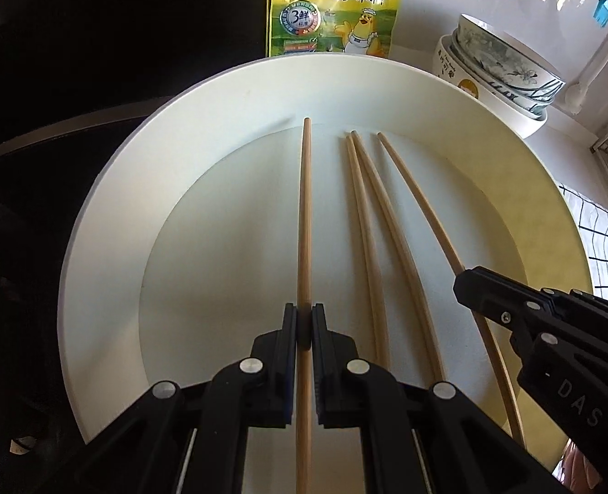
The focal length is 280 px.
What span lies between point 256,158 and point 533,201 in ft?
0.66

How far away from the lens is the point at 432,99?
159mm

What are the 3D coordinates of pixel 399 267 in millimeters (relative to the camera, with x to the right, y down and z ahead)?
(56, 12, 156)

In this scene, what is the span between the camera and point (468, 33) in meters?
0.15

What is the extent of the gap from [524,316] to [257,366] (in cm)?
10.2

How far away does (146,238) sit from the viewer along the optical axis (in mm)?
139

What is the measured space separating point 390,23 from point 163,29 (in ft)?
0.69

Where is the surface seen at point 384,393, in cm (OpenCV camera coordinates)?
(2.1, 3.9, 6.5)

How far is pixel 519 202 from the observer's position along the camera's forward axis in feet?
0.53

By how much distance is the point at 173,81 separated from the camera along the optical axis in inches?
7.73

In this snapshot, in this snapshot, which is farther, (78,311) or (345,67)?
(345,67)

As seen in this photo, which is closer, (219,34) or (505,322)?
(505,322)

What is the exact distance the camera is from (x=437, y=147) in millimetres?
188

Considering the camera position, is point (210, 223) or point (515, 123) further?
point (515, 123)

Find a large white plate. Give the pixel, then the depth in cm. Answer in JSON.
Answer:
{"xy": [122, 191], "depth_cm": 11.0}

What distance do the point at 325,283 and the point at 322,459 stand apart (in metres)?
0.10

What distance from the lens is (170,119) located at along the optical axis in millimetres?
119

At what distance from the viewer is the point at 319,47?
216mm
